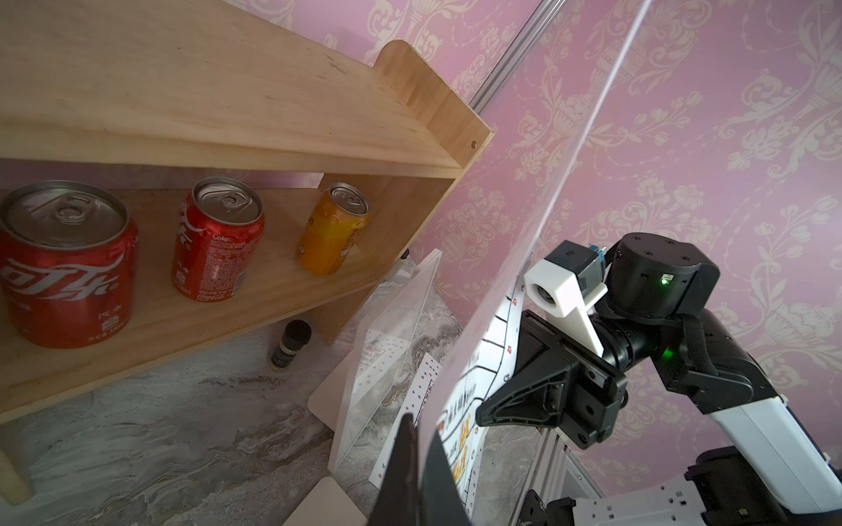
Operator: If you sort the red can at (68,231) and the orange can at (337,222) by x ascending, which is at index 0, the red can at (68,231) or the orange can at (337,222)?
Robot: the red can
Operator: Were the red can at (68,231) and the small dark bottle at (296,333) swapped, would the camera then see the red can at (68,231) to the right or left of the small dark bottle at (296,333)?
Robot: right
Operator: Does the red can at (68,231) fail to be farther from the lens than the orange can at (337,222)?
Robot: yes
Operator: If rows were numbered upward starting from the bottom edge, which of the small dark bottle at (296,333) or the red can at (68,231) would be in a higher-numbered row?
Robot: the red can
